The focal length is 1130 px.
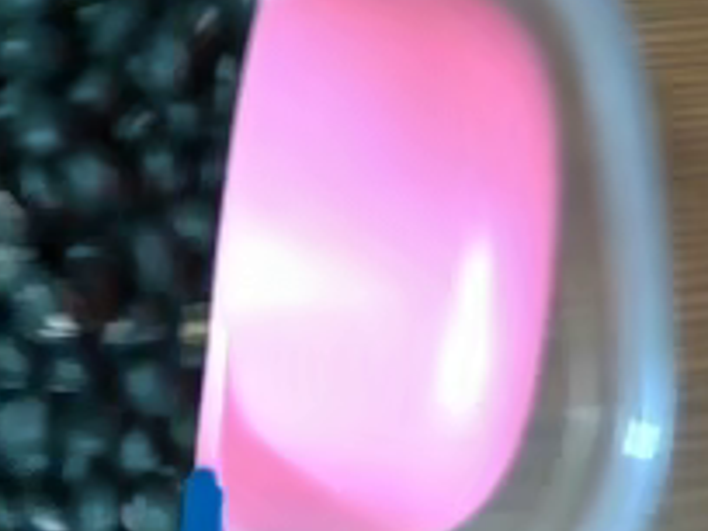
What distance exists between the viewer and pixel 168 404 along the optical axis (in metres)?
0.153

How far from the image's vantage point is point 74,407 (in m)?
0.150

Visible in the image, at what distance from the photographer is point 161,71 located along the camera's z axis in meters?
0.148

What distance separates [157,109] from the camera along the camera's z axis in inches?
5.93

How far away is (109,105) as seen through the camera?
14.8 centimetres

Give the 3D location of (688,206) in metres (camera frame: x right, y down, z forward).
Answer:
(0.072, -0.013, 0.255)

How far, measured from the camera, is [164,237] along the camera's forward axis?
5.97 inches

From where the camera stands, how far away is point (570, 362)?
16.7cm

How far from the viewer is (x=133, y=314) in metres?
0.149

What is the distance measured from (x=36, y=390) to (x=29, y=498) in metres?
0.015

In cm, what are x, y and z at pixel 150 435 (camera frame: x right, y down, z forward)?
(-2.8, 2.3, 15.3)

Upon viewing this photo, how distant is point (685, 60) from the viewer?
25.4cm

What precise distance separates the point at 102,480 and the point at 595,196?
0.258 ft

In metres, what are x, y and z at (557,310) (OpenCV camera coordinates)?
(0.029, 0.006, 0.168)
